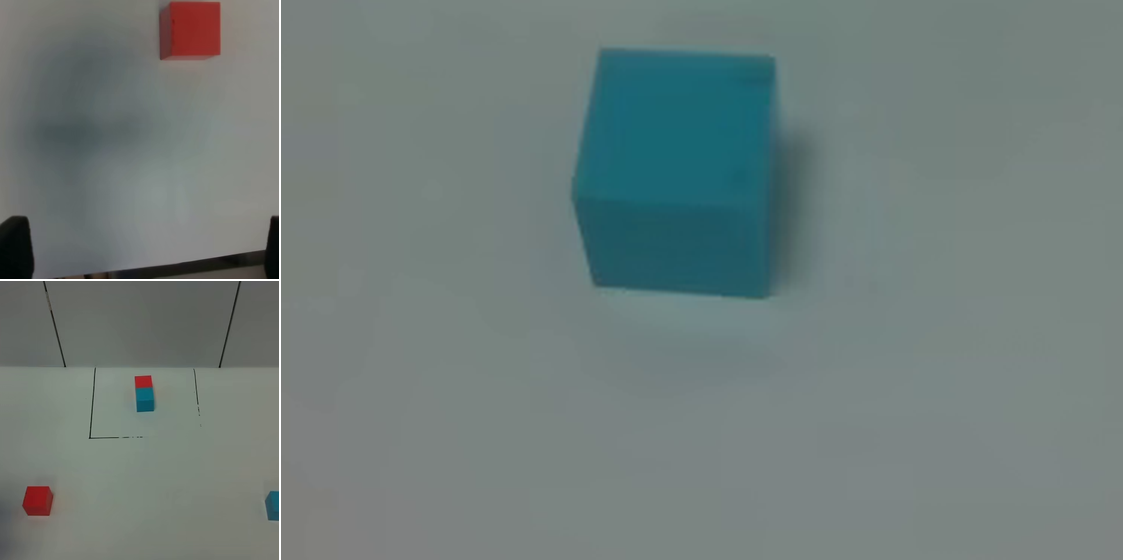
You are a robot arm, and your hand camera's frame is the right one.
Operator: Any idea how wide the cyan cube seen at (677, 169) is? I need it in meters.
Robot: 0.04 meters
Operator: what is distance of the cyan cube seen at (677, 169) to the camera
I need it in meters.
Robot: 0.39 meters
